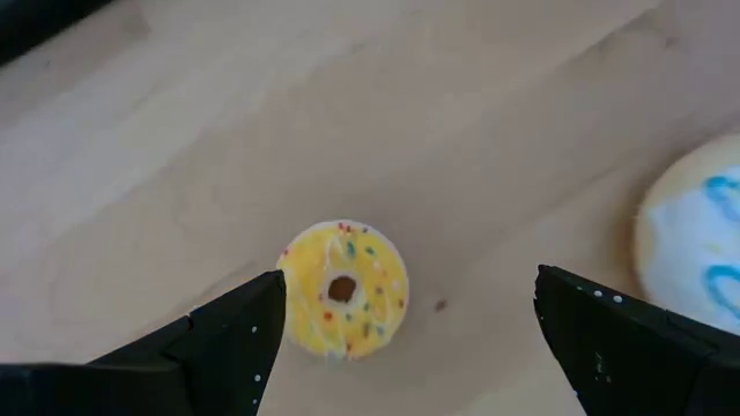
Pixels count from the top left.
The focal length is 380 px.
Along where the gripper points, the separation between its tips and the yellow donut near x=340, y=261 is 31 millimetres.
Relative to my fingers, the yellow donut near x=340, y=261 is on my left.
